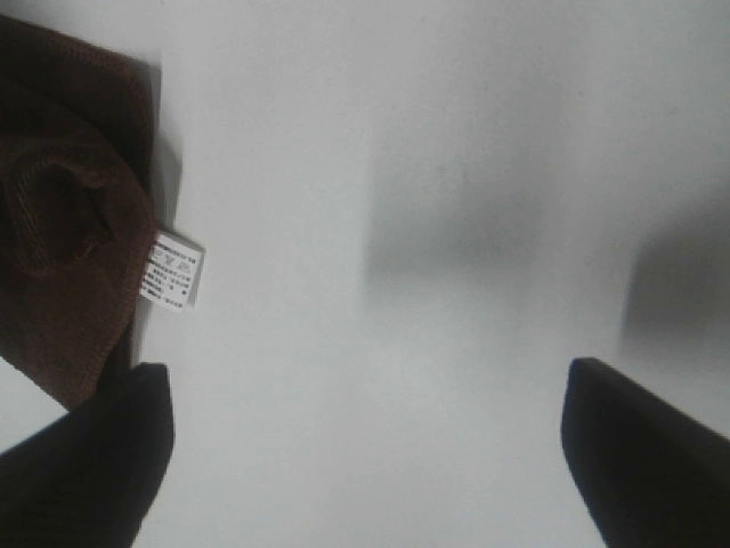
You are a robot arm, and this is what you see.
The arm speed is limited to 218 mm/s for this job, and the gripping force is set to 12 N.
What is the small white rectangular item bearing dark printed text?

A fabric care label

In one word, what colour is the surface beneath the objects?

White

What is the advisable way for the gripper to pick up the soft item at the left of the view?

Pinch a raised fold gently

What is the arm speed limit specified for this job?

218 mm/s

Is it point (x=82, y=320) or point (x=552, y=204) that's closer to the camera?

point (x=552, y=204)

Can you tell how far point (x=70, y=288) is from the camera? In inches, please. Digits only.

9.0

I'm checking: the towel near (x=69, y=228) further than 10 in from the camera?

No

How far from the camera would you say point (x=537, y=171) is? In inches, please. Digits only.

6.1

